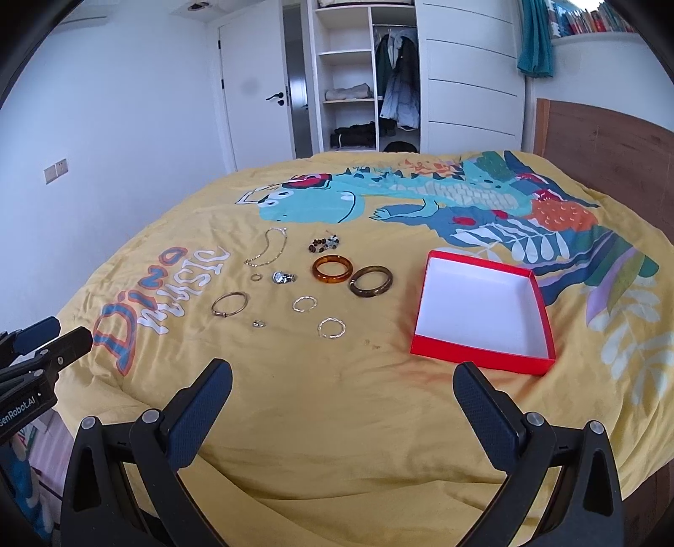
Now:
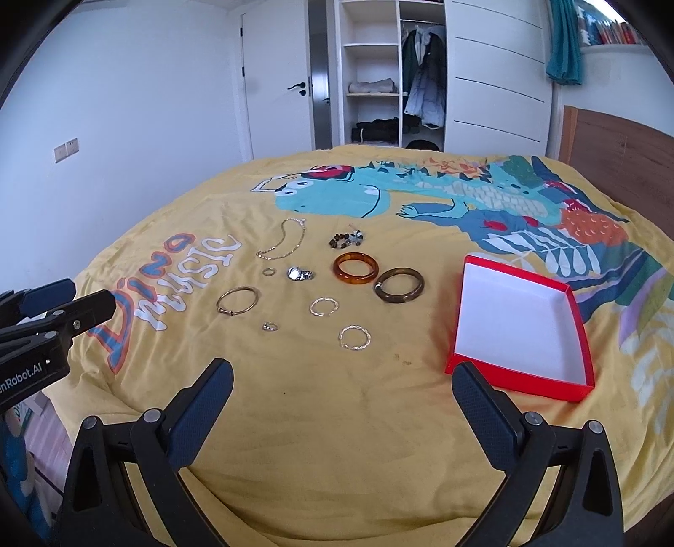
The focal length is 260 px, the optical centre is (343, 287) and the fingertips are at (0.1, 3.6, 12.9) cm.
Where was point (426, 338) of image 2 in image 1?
[393, 325]
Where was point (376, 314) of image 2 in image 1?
[350, 308]
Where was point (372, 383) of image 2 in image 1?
[347, 365]
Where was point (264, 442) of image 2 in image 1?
[257, 417]
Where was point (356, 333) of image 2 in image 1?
[333, 324]
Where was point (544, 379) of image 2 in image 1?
[506, 355]
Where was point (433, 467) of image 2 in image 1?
[403, 433]
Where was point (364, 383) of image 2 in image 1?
[339, 366]
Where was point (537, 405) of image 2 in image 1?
[500, 379]
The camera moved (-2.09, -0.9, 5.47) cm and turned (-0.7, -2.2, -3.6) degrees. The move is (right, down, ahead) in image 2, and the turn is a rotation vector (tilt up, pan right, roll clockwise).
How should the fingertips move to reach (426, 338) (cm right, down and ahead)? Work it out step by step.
In image 1: (393, 325)
Lens distortion: too large to triangulate
Depth: about 31.0 cm
Right of the camera: about 10.4 cm
Down from the camera: about 6.5 cm
Offset = (right, down, depth) - fingertips = (10.4, 6.5, 31.0) - (0.1, 3.6, 12.9) = (10.3, 2.9, 18.1) cm
Is that point where the fingertips would close? no
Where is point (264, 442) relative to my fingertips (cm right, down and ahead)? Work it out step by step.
In image 1: (257, 417)
Lens distortion: too large to triangulate
Depth: about 21.1 cm
Right of the camera: about -7.6 cm
Down from the camera: about 15.1 cm
Offset = (right, down, depth) - fingertips = (-7.6, 15.1, 21.1) - (0.1, 3.6, 12.9) = (-7.7, 11.5, 8.2) cm
Is that point where the fingertips would close? no
